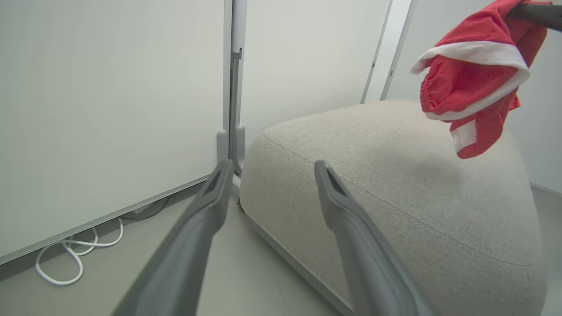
Measured from the camera, is the wall panel at pixel column 109, row 109 farther than the spot at column 243, row 215?
Answer:
No
farther from camera: the spot at column 365, row 111 or the spot at column 84, row 80?
Answer:
The spot at column 365, row 111, by depth.
How far apart, point to point, are the spot at column 84, row 80 and the wall panel at pixel column 109, row 109?
Answer:
That's roughly 0.073 m.
Which has the lower depth value, the spot at column 113, row 173 or the spot at column 329, row 32?
Answer:
The spot at column 113, row 173 is closer to the camera.
How far is the spot at column 289, row 52 from where the picture was taken?
Answer:
Roughly 0.800 m.
the depth at the spot at column 410, row 54?
Answer:
I'd estimate 1.223 m.
